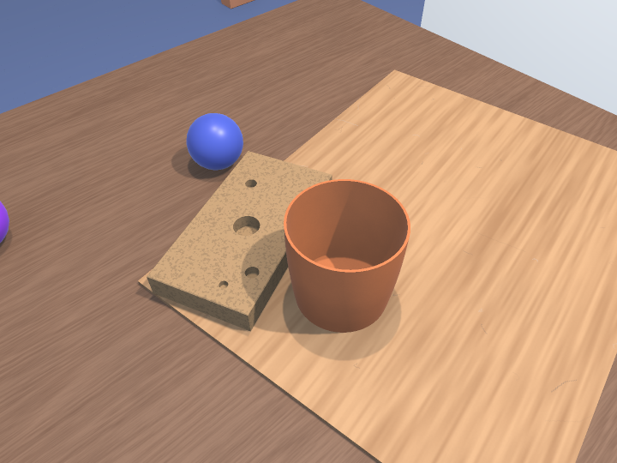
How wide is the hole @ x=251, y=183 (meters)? 0.008
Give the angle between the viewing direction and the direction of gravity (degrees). 42
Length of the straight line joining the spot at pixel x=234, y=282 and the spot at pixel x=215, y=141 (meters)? 0.110
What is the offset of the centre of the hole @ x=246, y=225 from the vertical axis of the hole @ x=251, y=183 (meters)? 0.038
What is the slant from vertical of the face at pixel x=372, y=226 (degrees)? 4
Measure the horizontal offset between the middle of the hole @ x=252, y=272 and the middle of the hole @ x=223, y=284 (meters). 0.017
